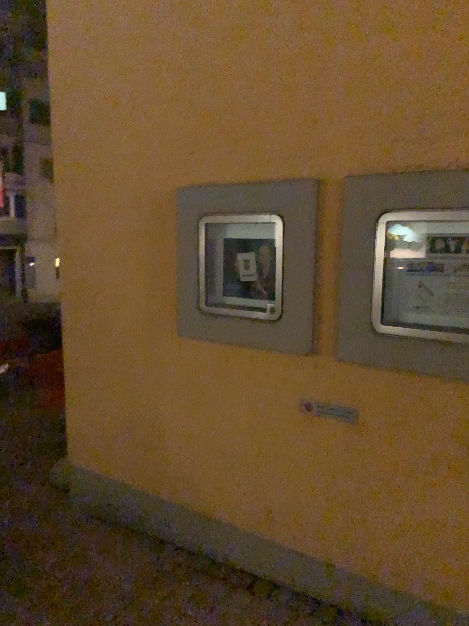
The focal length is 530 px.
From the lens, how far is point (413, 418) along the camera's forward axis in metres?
1.93

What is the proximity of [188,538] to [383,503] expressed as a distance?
1110 mm

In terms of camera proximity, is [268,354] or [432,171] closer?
[432,171]

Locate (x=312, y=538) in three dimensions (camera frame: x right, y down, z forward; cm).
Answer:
(34, 99, 225)

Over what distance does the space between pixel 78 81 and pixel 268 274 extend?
1.51m

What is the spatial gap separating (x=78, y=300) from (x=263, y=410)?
1284 millimetres

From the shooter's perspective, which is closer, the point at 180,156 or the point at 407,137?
the point at 407,137

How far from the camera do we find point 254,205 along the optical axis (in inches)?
85.2

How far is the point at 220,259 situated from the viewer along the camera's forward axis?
240 centimetres

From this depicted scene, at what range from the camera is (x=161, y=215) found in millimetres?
2523

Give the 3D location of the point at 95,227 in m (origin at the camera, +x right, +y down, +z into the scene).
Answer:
(-0.74, -0.42, 2.81)

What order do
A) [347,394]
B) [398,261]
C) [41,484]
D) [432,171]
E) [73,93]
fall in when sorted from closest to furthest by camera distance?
[432,171]
[398,261]
[347,394]
[73,93]
[41,484]

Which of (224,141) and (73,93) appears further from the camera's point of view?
(73,93)

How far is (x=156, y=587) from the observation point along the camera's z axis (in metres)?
2.40

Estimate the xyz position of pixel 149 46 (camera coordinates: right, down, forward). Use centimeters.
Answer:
(-40, -122, 246)

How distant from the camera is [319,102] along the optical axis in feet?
6.59

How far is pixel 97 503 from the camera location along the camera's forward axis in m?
3.05

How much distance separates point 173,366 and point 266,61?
1.44 m

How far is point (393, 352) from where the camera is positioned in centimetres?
189

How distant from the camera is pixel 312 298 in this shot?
82.7 inches

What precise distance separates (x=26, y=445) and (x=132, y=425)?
2.22m

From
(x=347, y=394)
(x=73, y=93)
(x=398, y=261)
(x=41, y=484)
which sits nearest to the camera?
(x=398, y=261)

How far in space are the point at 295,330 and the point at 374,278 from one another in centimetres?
38
